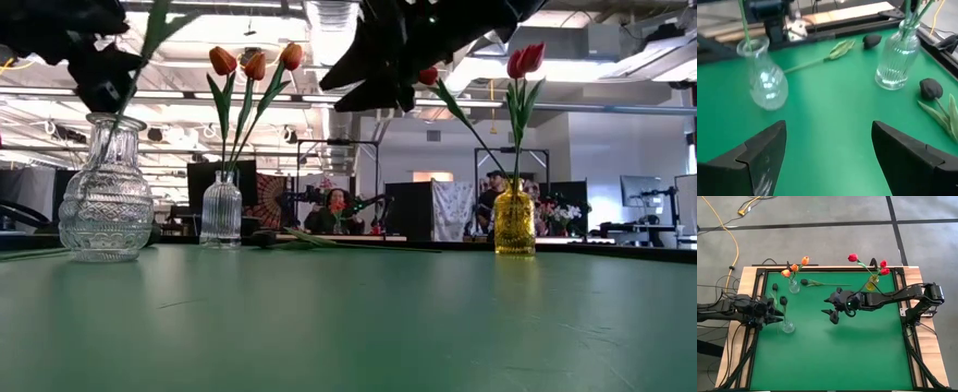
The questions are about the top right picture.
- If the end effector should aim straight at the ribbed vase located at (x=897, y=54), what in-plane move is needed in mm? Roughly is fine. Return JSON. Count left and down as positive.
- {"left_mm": -141, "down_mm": -19}
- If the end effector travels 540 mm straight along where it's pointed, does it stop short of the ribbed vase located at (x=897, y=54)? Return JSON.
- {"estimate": false}
